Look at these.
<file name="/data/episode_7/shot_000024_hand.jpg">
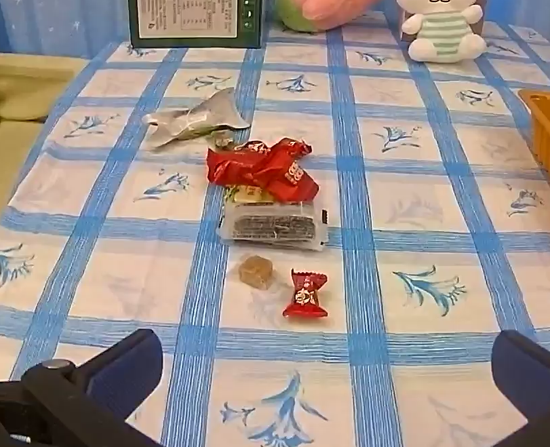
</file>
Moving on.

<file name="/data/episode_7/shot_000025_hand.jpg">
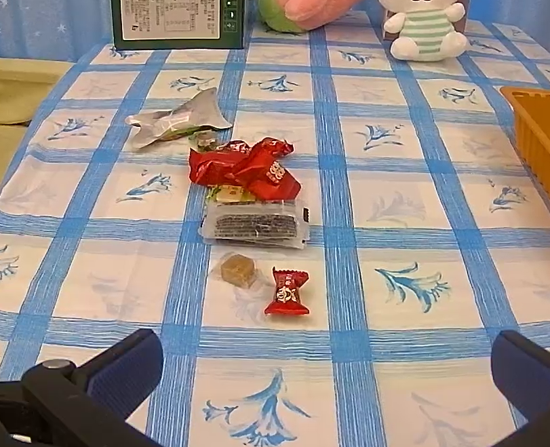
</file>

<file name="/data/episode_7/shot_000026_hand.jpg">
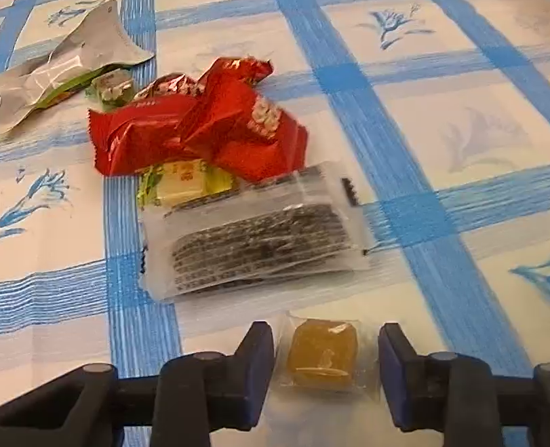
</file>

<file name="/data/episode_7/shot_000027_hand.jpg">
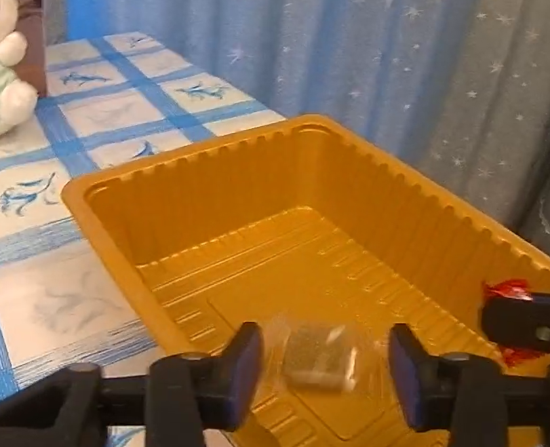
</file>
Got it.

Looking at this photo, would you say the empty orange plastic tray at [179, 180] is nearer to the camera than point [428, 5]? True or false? True.
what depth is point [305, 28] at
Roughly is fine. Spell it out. Seventy-eight centimetres.
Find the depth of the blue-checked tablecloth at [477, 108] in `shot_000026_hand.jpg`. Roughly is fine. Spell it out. Twenty-six centimetres.
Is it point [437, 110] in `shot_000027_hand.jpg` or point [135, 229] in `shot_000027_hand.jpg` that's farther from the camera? Point [437, 110] in `shot_000027_hand.jpg`.
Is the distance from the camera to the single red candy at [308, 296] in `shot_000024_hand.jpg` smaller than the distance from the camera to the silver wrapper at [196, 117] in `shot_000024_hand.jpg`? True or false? True.
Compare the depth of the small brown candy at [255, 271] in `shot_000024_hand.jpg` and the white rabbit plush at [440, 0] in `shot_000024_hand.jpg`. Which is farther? The white rabbit plush.
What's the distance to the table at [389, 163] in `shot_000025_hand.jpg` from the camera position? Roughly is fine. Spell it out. Fifty-one centimetres.
